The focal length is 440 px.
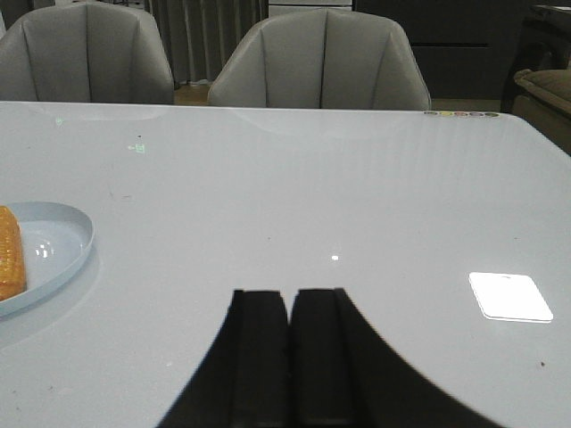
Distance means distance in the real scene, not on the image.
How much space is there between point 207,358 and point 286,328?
0.02 m

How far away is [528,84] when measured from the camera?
151.0cm

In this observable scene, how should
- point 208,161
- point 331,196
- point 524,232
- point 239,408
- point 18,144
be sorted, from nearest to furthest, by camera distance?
point 239,408, point 524,232, point 331,196, point 208,161, point 18,144

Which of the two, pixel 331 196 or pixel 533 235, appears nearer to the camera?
pixel 533 235

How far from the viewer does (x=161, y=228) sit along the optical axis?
48.0 centimetres

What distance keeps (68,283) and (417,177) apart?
43.6 cm

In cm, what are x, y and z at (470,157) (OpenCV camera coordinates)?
(28.0, -6.9, 65.8)

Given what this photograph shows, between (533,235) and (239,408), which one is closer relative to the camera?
(239,408)

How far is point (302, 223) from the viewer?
0.49 meters

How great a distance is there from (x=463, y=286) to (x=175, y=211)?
31.7 cm

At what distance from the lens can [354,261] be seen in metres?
0.43

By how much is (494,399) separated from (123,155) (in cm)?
56.5

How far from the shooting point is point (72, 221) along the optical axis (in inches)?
19.09

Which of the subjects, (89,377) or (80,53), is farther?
(80,53)

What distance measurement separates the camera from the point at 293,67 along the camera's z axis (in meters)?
1.01

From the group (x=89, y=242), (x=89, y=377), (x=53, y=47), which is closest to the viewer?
(x=89, y=377)

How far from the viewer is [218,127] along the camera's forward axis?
2.542ft

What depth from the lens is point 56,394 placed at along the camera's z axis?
0.973 ft

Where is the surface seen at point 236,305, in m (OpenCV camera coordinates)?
(-0.011, 0.025, 0.108)

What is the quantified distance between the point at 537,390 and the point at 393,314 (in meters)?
0.11

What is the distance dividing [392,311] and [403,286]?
3.6 cm

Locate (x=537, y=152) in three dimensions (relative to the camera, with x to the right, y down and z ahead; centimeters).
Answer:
(38.9, -7.9, 67.7)

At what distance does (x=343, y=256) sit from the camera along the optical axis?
43.5 centimetres
